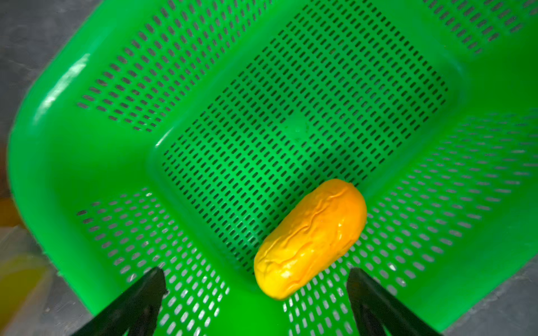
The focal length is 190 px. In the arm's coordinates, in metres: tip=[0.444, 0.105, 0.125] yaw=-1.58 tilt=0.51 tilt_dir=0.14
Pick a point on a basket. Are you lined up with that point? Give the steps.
Basket: pixel (58, 146)
Where the gripper would land: (268, 223)
Error right in the image ~ -0.139 m
Error up in the image ~ 0.066 m
Image right, in the arm's axes = (cos(yaw), sin(yaw)) = (cos(-1.58), sin(-1.58)) = (-0.009, -1.000)
Image up, in the arm's axes = (-sin(yaw), cos(yaw)) = (1.000, -0.009)
Move = error right * image right + error up * image up = -0.139 * (-0.009, -1.000) + 0.066 * (1.000, -0.009) = (0.067, 0.138) m
Target = tip + move = (0.444, 0.105) + (0.067, 0.138) = (0.511, 0.243) m
Length of the move = sqrt(0.067**2 + 0.138**2) = 0.153 m
Lined up (within 0.02 m)? 0.153 >= 0.02, so no
